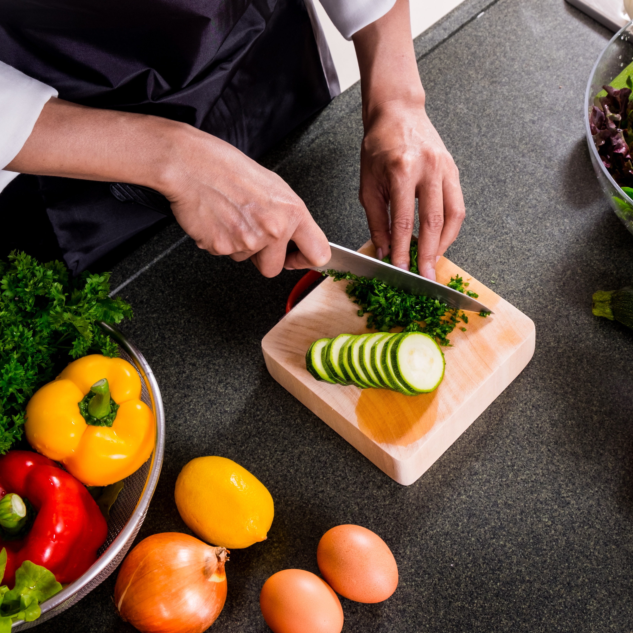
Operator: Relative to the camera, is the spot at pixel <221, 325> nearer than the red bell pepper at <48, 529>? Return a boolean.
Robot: false
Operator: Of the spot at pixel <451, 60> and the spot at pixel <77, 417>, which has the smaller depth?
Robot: the spot at pixel <77, 417>
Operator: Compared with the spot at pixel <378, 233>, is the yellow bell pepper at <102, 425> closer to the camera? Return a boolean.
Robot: true
